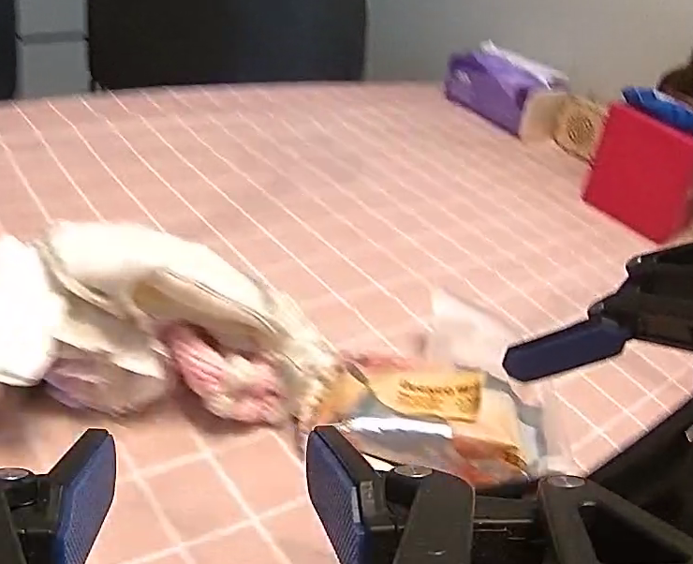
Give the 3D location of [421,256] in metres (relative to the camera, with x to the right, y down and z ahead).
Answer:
(0.063, -0.021, 0.578)

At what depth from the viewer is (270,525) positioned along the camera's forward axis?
0.314m

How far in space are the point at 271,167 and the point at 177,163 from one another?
0.091 m

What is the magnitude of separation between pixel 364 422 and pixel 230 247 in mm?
221

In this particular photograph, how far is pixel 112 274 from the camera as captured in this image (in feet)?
1.000

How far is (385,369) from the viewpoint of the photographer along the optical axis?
0.377 metres

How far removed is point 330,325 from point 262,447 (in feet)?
0.413

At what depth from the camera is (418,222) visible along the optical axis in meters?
0.628

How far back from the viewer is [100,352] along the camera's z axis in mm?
310

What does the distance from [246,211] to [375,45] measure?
743 millimetres

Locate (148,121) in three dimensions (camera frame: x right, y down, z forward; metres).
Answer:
(-0.203, -0.169, 0.699)

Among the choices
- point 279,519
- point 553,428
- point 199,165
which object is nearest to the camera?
point 279,519

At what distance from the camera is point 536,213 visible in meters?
0.720

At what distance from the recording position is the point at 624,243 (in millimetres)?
715

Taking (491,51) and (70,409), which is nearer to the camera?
(70,409)

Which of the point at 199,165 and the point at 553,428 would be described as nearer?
the point at 553,428

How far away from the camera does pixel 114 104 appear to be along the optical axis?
2.364 feet

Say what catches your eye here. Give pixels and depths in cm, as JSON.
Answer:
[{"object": "purple pack", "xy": [498, 88], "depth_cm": 92.7}, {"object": "red box", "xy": [648, 177], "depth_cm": 72.1}, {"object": "foil snack packet", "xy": [433, 411], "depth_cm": 34.8}]
